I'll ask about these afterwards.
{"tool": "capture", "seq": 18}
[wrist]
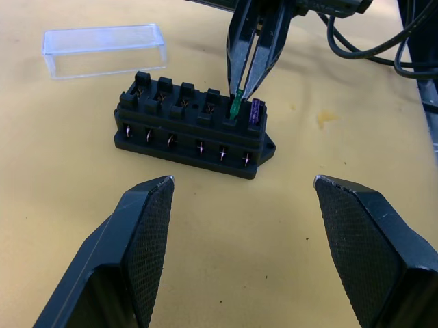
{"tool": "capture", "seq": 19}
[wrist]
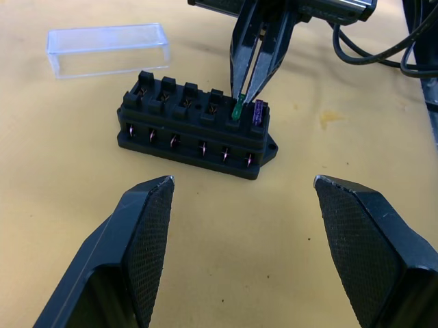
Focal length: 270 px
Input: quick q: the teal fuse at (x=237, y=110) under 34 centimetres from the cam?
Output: yes
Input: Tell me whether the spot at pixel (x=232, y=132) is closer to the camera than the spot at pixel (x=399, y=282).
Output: no
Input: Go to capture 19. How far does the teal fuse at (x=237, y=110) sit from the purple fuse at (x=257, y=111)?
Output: 1.2 centimetres
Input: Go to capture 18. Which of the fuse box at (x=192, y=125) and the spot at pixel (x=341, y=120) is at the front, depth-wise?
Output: the fuse box at (x=192, y=125)
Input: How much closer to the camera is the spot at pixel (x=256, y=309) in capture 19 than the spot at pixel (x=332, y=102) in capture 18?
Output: 10.9 centimetres
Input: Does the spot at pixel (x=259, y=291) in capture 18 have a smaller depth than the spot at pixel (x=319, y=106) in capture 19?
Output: yes
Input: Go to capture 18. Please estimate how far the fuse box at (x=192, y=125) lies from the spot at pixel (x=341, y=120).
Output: 13.1 centimetres
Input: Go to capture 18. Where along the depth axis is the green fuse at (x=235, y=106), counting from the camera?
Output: 16.5 centimetres
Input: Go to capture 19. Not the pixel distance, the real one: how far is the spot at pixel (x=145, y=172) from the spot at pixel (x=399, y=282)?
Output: 14.8 centimetres
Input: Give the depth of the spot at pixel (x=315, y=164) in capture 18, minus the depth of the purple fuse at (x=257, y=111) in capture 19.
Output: 2.6 centimetres
